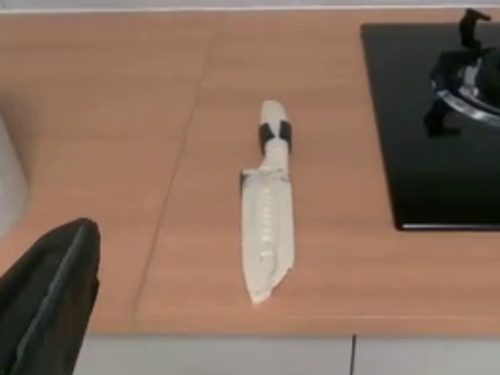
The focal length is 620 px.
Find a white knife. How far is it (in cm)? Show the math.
Pixel: (267, 237)
Edge pixels: (242, 202), (291, 200)
Size in pixels = √((291 - 242)² + (202 - 200)²) = 49 px
Actual size ≈ 4.0 cm
Depth = focal length · actual size / size in pixels = 620 · 4.0 / 49 = 50.6 cm
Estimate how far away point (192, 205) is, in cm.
51.5
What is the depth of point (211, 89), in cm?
66.4
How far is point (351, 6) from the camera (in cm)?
84.3
